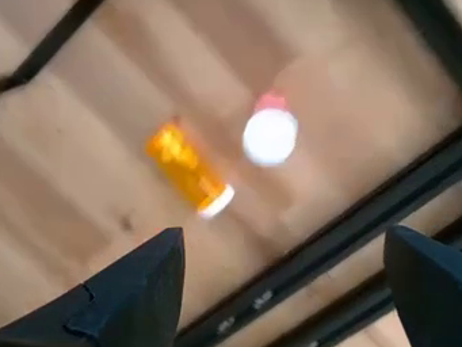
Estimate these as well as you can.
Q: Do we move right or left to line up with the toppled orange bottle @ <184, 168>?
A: The toppled orange bottle @ <184, 168>? left.
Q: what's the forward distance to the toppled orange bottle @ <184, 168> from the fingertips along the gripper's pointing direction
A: Roughly 172 mm ahead of the tips.
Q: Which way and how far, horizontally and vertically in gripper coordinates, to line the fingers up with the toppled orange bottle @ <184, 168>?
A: Move the gripper 53 mm left and 45 mm down.
